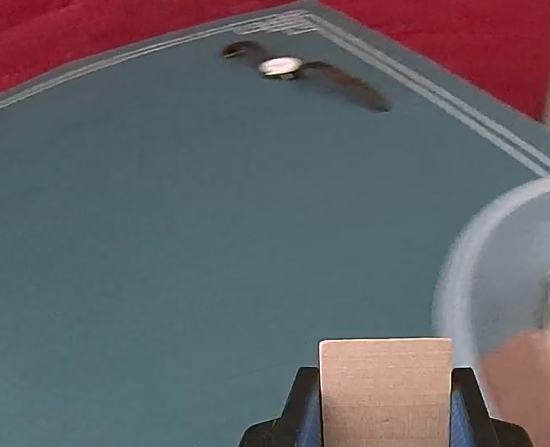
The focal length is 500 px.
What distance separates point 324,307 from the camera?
23.1 centimetres

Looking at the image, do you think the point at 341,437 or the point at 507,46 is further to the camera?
the point at 507,46

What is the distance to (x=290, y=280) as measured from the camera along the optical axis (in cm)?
24.5

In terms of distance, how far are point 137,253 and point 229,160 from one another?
0.091 m

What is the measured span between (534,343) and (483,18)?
66.2cm

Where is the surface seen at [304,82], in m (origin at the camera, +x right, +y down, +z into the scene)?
(0.021, -0.113, 0.401)

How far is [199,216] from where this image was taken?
0.287 m

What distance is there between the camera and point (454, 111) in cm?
35.3

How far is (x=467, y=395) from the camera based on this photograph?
0.324 ft

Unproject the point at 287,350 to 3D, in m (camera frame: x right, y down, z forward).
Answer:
(0.005, 0.054, 0.215)

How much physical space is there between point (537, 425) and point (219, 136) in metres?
0.270

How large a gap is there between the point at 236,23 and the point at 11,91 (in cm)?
25.3

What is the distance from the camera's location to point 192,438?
0.188 m

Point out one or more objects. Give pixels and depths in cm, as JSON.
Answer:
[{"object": "wristwatch", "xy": [297, 73], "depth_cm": 40.5}, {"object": "pale wooden block", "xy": [384, 416], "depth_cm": 10.7}]

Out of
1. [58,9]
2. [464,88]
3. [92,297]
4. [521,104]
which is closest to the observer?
[92,297]

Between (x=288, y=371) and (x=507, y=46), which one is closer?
(x=288, y=371)

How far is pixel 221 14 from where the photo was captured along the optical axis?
54.3 centimetres

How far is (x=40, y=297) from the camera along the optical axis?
253mm
